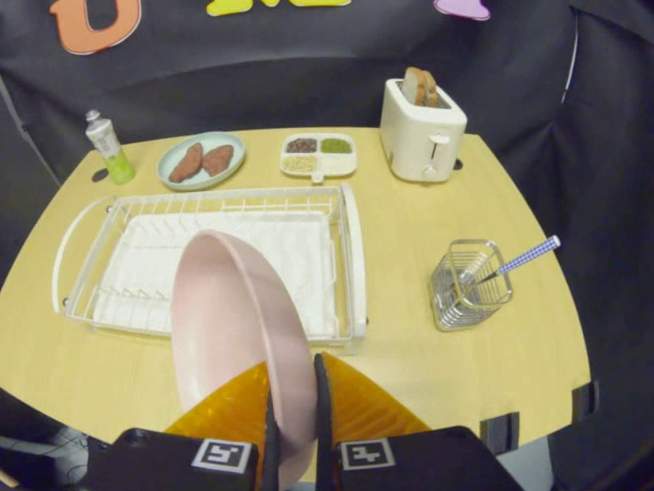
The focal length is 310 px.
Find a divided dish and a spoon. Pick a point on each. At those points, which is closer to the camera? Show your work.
Divided dish: pixel (318, 155), depth ≈ 63.2 cm
Spoon: pixel (524, 257), depth ≈ 27.6 cm
Depths: 27.6 < 63.2
Answer: spoon
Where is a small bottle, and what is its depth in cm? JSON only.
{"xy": [109, 148], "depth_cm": 52.7}
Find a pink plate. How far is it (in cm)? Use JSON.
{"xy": [231, 319], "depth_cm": 22.0}
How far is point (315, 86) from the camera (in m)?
0.69
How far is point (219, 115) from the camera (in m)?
0.76
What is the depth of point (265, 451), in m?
0.07
